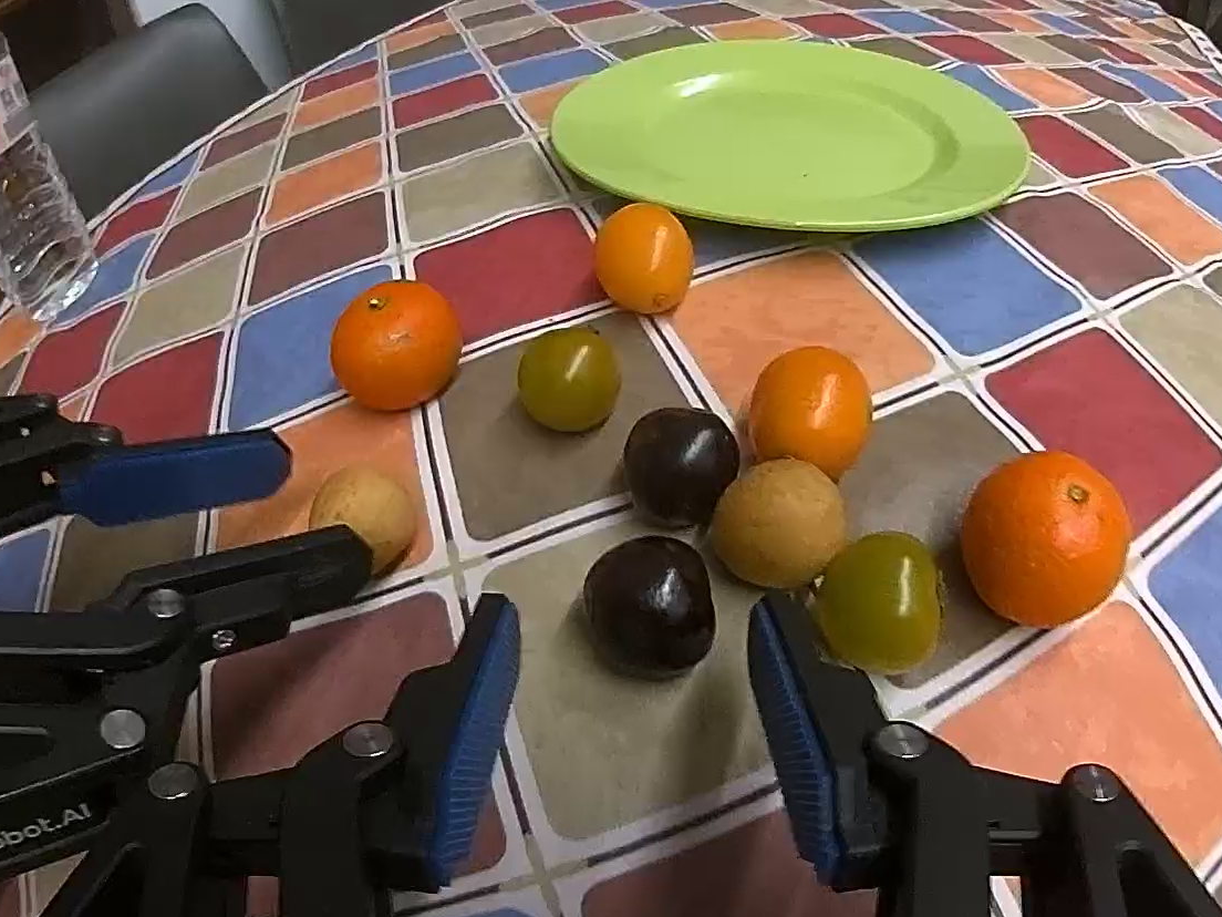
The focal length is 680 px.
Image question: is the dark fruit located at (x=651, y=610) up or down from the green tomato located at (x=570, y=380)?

down

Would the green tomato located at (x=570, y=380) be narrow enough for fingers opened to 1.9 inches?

yep

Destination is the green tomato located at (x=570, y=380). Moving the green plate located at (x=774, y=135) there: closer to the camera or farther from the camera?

closer

